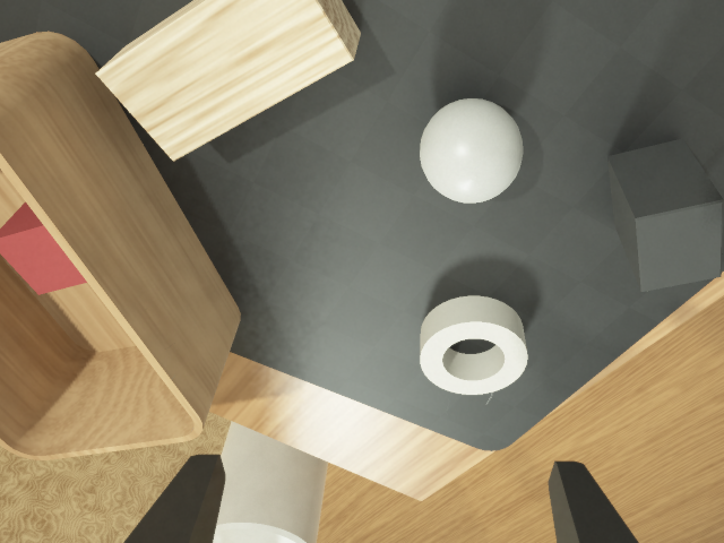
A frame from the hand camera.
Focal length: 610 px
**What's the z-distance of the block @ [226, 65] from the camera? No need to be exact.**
Close to 8 inches.

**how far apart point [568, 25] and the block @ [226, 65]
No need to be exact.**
Estimated: 5 inches.

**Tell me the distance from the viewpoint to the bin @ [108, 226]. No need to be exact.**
9 inches, roughly.

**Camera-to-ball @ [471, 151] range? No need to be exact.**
Close to 8 inches.

